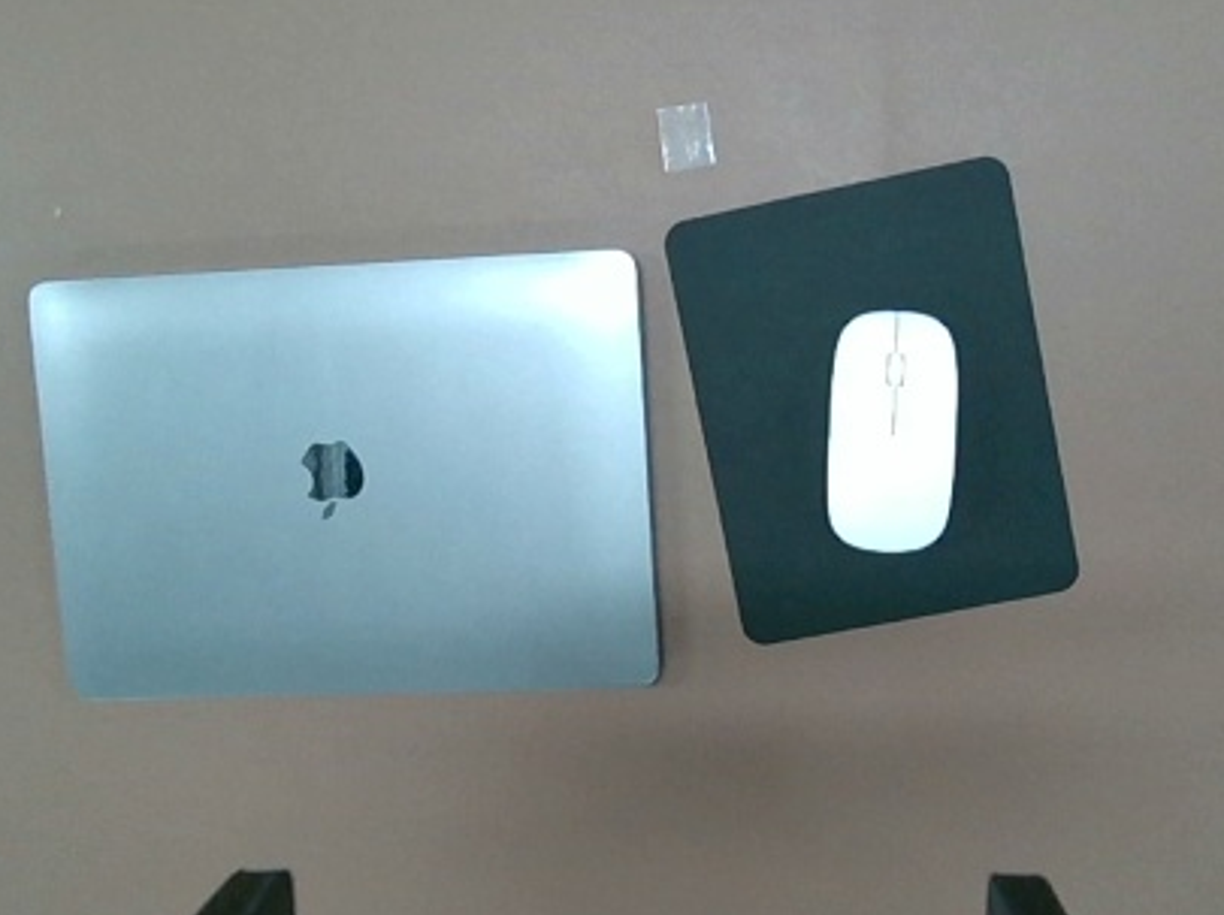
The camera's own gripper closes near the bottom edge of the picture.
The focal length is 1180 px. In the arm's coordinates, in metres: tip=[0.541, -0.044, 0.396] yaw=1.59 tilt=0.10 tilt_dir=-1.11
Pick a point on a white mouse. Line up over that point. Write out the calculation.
White mouse: pixel (893, 394)
Where the gripper would land: (772, 479)
Offset right in the picture ≈ 0.057 m
Offset up in the picture ≈ 0.041 m
Picture right, in the arm's axes = (cos(yaw), sin(yaw)) = (cos(1.59), sin(1.59)) = (-0.019, 1.000)
Picture up, in the arm's axes = (-sin(yaw), cos(yaw)) = (-1.000, -0.019)
Move = offset right × picture right + offset up × picture up = 0.057 × (-0.019, 1.000) + 0.041 × (-1.000, -0.019) = (-0.042, 0.056) m
New position = tip + move = (0.541, -0.044) + (-0.042, 0.056) = (0.499, 0.012) m
Length of the move = √((-0.042)² + 0.056²) = 0.070 m
Lined up to begin with (within 0.02 m)? 0.070 ≥ 0.02, so no
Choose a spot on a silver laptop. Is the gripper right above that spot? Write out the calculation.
Silver laptop: pixel (340, 478)
Where the gripper would land: (772, 479)
Offset right in the picture ≈ -0.210 m
Offset up in the picture ≈ 0.004 m
Picture right, in the arm's axes = (cos(yaw), sin(yaw)) = (cos(1.59), sin(1.59)) = (-0.019, 1.000)
Picture up, in the arm's axes = (-sin(yaw), cos(yaw)) = (-1.000, -0.019)
Move = offset right × picture right + offset up × picture up = -0.210 × (-0.019, 1.000) + 0.004 × (-1.000, -0.019) = (0.000, -0.210) m
New position = tip + move = (0.541, -0.044) + (0.000, -0.210) = (0.541, -0.254) m
Length of the move = √(0.000² + (-0.210)²) = 0.210 m
Lined up (within 0.02 m)? 0.210 ≥ 0.02, so no
